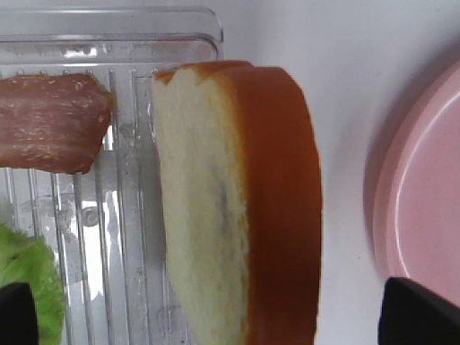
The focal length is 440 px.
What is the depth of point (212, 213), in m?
0.131
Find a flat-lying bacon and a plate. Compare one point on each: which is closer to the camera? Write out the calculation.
Flat-lying bacon: pixel (45, 123), depth ~ 22.1 cm
Plate: pixel (436, 194), depth ~ 25.8 cm
Comparison: 22.1 < 25.8
Closer: flat-lying bacon
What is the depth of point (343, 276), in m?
0.267
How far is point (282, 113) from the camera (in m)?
0.112
